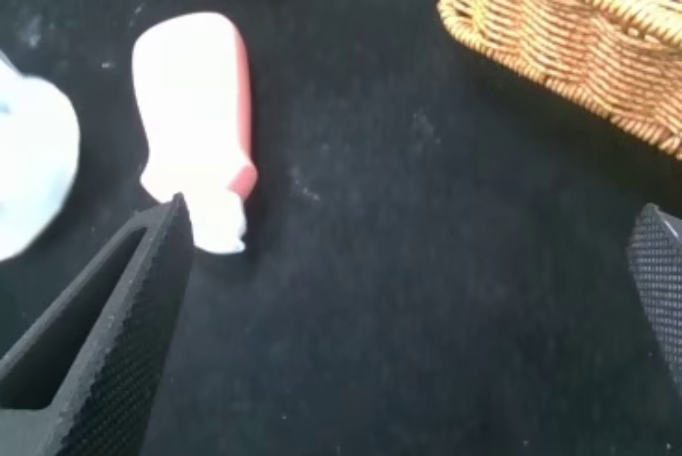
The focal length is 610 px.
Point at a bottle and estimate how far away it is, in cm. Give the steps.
Position in the image: (190, 51)
Endpoints: (148, 138), (250, 131)
Span in the image = sqrt((250 - 148)^2 + (138 - 131)^2) = 102 px
Physical span ≈ 4.8 cm
Distance = focal length * physical span / span in the image = 610 * 4.8 / 102 = 28.7 cm
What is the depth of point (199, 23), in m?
0.28
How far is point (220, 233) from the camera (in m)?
0.26
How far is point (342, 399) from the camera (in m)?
0.24
